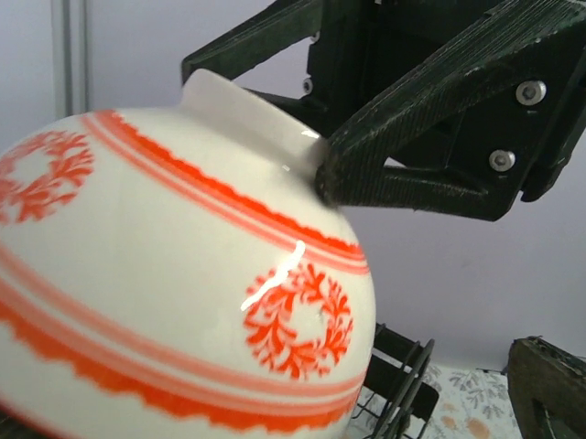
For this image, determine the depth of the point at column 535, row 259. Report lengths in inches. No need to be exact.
approximately 24 inches
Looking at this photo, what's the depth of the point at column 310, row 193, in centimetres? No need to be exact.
approximately 9 centimetres
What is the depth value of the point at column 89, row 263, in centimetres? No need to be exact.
approximately 6 centimetres
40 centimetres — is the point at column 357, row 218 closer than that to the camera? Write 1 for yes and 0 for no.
0
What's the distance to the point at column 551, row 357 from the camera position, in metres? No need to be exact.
approximately 0.07 metres
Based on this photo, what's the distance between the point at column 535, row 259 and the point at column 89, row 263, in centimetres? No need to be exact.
approximately 68 centimetres
